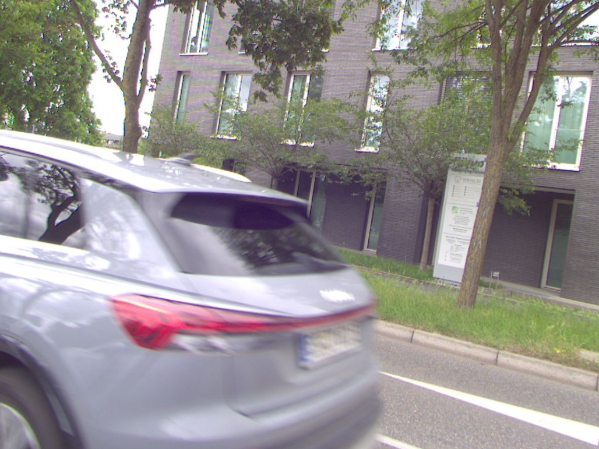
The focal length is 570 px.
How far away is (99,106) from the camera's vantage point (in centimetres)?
3859

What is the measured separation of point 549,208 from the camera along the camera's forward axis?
17.7 meters

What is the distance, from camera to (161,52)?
2608 centimetres

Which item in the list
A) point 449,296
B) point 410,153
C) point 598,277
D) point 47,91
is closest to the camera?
point 449,296

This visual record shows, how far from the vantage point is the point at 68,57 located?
33553 millimetres

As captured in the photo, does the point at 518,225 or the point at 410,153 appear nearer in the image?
the point at 410,153

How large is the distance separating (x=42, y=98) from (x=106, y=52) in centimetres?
2291

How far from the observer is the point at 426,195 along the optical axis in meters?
18.8

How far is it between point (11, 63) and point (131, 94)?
9.28 m

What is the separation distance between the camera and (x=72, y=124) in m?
34.9

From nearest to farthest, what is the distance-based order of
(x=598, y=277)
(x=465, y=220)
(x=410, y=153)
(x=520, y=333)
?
(x=520, y=333)
(x=465, y=220)
(x=410, y=153)
(x=598, y=277)

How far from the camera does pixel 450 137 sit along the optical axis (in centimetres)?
1443

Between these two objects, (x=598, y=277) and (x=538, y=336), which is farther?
(x=598, y=277)

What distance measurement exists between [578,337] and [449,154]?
6343 millimetres

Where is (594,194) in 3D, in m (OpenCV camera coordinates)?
(8.02, -0.80, 15.80)

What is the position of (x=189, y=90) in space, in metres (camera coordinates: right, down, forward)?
(-4.85, -5.66, 24.88)

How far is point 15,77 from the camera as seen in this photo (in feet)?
116

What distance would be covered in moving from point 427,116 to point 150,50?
769 cm

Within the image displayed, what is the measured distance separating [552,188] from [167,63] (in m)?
17.3

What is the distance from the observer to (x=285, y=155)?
1631 centimetres

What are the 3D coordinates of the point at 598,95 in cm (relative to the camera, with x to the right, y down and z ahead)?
(822, -343, 1586)

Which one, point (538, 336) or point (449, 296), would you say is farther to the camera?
point (449, 296)

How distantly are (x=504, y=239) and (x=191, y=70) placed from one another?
14690mm
